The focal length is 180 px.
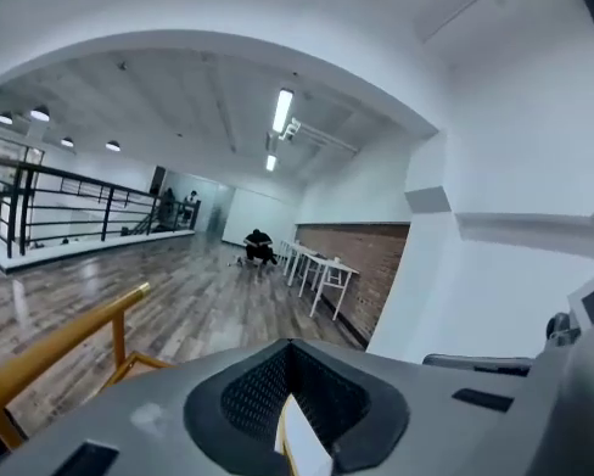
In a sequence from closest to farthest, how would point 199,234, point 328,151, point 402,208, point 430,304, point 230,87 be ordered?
point 430,304, point 402,208, point 230,87, point 328,151, point 199,234

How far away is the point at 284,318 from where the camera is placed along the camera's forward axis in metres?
2.02

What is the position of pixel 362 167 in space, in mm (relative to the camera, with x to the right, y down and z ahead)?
(1065, -1157, 2861)

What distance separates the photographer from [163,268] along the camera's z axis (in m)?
2.25

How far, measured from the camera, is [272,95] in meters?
2.66

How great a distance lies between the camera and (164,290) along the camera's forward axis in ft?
5.59

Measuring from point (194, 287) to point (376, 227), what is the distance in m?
2.46

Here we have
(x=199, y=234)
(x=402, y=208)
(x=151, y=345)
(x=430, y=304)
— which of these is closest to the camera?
(x=151, y=345)

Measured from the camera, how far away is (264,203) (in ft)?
16.84

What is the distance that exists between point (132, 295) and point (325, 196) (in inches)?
161.50

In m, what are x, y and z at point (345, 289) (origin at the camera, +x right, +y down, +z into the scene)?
(0.648, 0.679, 2.373)

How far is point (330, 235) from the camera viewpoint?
364.1cm

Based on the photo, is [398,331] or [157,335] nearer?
[157,335]

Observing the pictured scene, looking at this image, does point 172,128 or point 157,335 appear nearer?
point 157,335

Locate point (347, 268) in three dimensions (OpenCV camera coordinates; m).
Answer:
(0.720, 0.428, 2.552)

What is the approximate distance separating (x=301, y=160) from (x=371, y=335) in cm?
431.7

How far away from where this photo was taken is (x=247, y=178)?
4987mm

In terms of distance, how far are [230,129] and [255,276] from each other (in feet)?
11.66

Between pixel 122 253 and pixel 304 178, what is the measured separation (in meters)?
4.86

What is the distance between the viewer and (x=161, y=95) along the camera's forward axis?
2.83 m

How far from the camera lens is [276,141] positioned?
3.62 metres

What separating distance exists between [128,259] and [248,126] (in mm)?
3588

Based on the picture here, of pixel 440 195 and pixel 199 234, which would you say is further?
pixel 199 234
